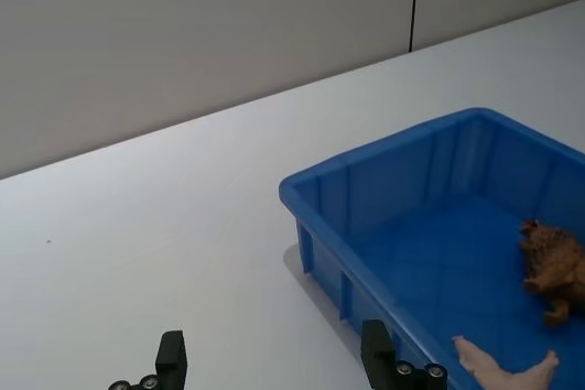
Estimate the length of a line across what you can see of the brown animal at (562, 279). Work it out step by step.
True size ≈ 5.4 cm
Edges: (557, 228), (567, 318)
Size in pixels = √((567 - 557)² + (318 - 228)²) = 91 px
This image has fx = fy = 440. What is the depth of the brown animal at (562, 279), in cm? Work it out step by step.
Depth = focal length · true size / size in pixels = 440 · 5.4 / 91 = 26.1 cm
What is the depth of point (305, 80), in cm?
56.0
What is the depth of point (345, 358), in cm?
25.6
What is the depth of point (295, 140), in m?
0.447
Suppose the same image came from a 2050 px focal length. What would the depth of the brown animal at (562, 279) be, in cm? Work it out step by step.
Depth = focal length · true size / size in pixels = 2050 · 5.4 / 91 = 121.6 cm
